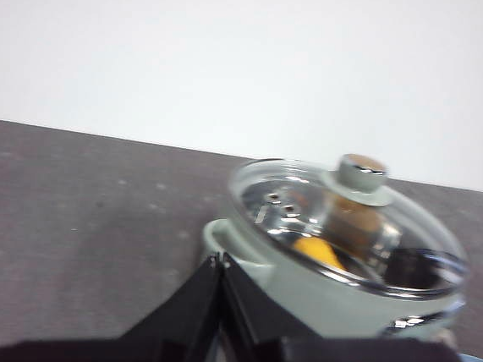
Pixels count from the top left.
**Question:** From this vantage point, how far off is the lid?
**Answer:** Estimated at 44.0 centimetres.

